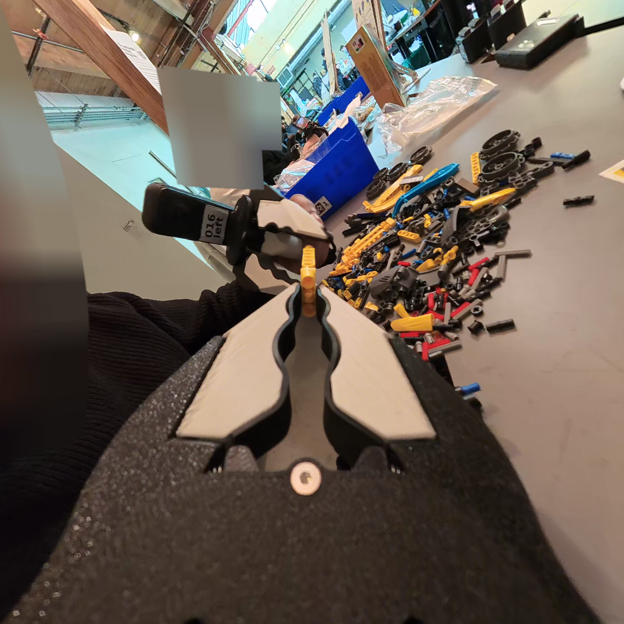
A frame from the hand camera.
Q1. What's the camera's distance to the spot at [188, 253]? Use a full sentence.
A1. Looking through the camera, the spot at [188, 253] is about 3.69 meters away.

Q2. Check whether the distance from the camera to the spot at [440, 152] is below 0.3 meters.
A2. no

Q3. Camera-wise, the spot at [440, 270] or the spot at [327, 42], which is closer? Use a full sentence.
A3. Of the spot at [440, 270] and the spot at [327, 42], the lower depth value goes to the spot at [440, 270].

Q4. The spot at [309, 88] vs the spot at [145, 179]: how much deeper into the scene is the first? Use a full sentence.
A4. Taking the spot at [145, 179] as the reference, the spot at [309, 88] is farther away by 0.88 meters.

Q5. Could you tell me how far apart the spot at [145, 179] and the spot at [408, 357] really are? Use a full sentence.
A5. Taking depth into account, the spot at [145, 179] and the spot at [408, 357] are 5.25 meters apart.

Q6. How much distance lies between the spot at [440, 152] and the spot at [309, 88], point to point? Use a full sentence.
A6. The direct distance between the spot at [440, 152] and the spot at [309, 88] works out to 6.09 meters.

